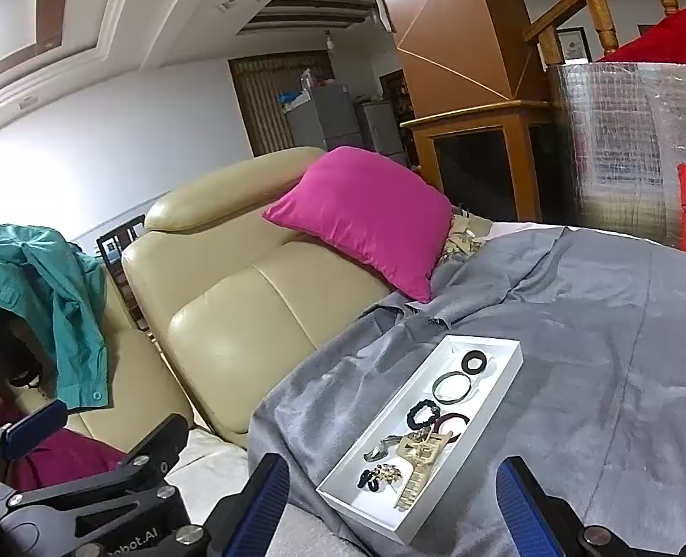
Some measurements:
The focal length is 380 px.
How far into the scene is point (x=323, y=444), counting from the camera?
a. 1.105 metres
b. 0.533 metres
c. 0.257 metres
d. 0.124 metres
b
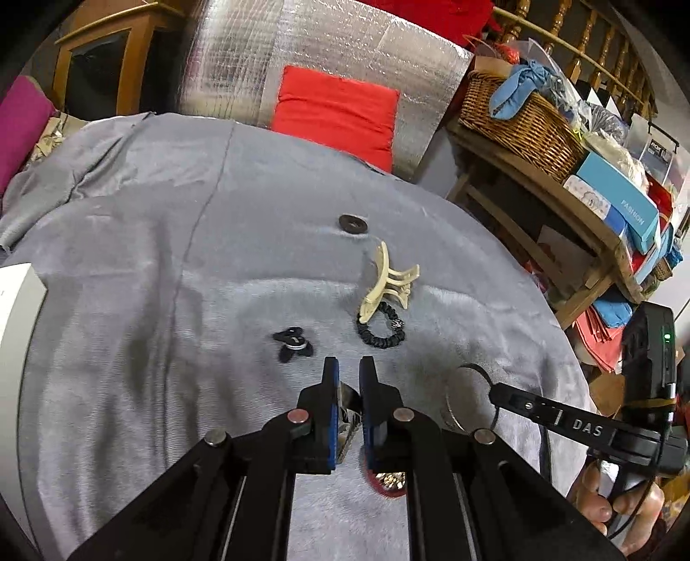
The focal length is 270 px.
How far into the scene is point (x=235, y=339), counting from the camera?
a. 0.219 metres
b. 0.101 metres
a
